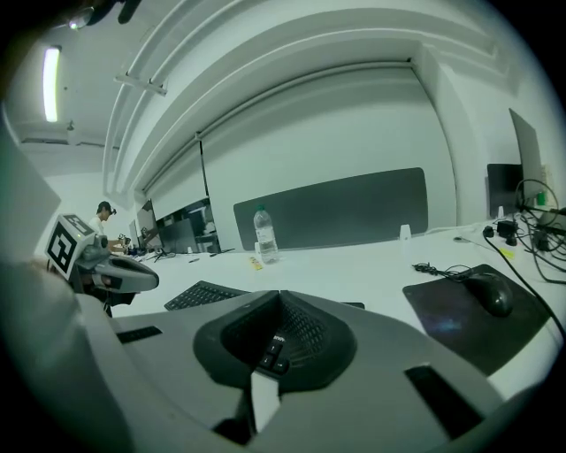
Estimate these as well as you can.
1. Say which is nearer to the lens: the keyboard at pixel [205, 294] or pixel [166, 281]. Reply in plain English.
That would be the keyboard at pixel [205, 294].
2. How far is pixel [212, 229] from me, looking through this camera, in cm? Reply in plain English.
I'd estimate 111.0 centimeters.
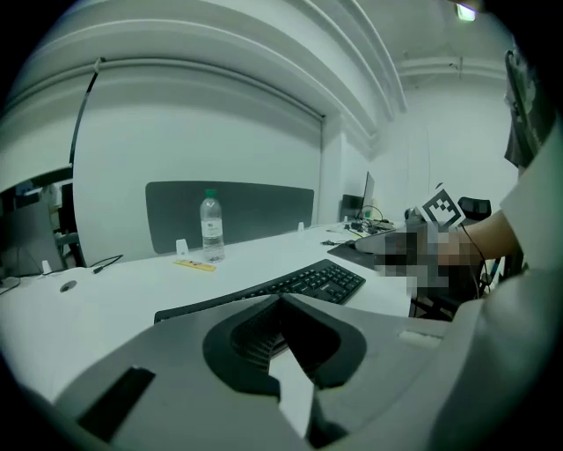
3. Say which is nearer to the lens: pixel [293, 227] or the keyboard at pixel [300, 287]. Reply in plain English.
That would be the keyboard at pixel [300, 287].
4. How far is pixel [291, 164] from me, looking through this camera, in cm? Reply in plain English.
I'd estimate 99.1 centimeters.
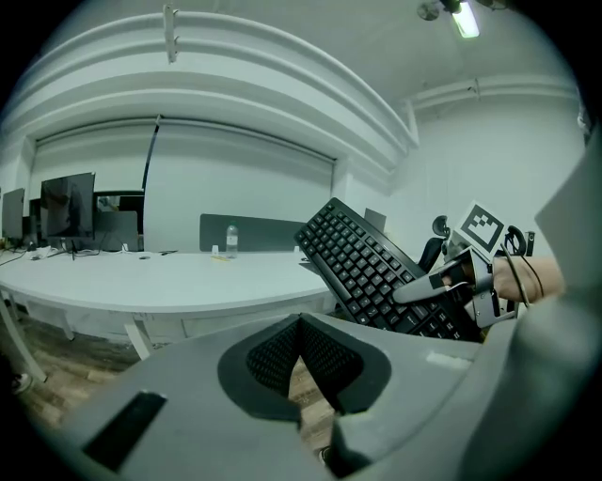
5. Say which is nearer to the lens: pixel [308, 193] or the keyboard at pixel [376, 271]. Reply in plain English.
That would be the keyboard at pixel [376, 271].
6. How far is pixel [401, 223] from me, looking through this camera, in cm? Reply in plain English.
I'd estimate 176.7 centimeters.
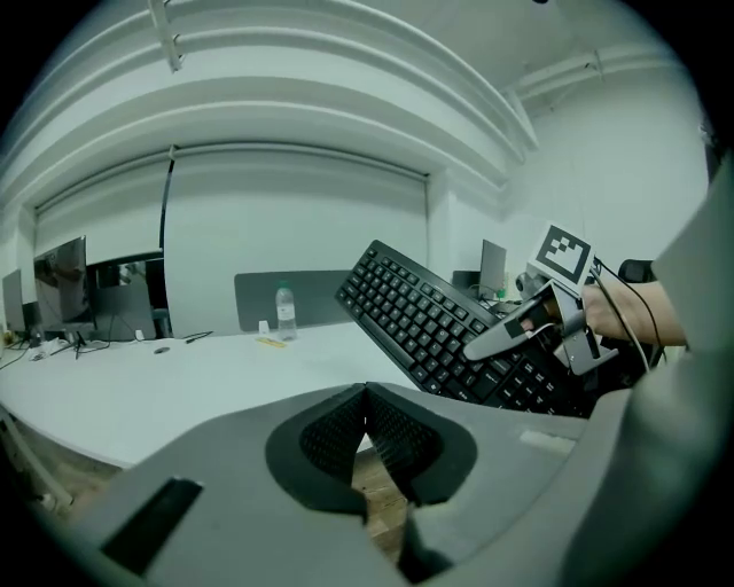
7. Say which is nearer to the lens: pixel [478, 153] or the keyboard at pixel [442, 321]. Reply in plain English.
That would be the keyboard at pixel [442, 321].
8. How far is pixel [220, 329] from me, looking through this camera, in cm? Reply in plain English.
I'd estimate 79.3 centimeters.
